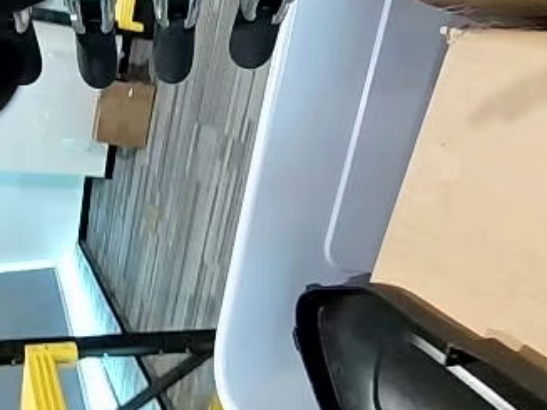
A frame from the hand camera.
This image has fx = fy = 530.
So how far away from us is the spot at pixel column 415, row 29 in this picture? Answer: about 37.8 centimeters
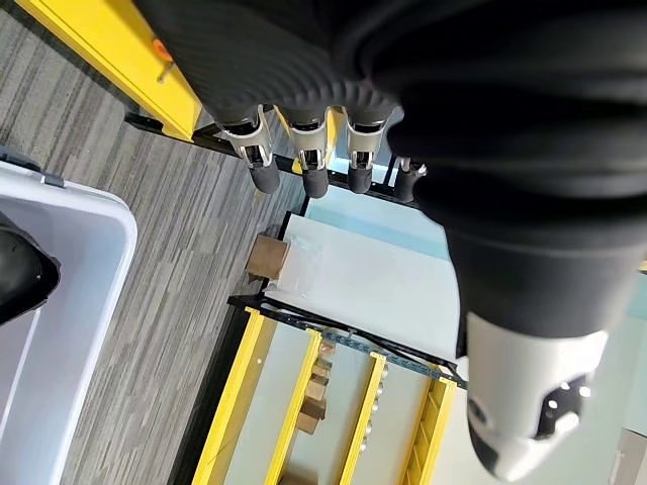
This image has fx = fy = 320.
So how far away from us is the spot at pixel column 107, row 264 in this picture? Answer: about 33.0 centimeters
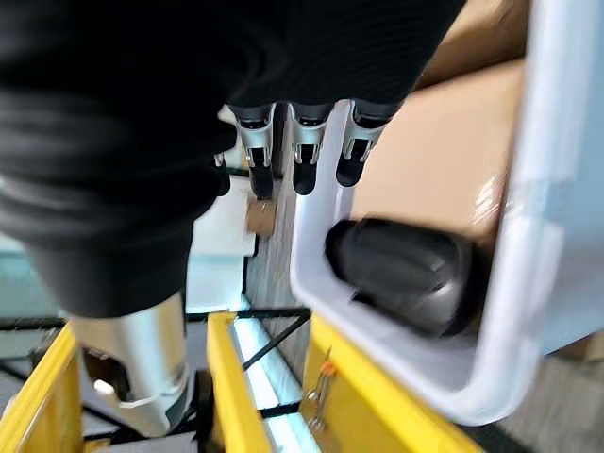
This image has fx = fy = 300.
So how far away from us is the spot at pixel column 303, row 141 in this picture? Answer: about 14.3 centimeters
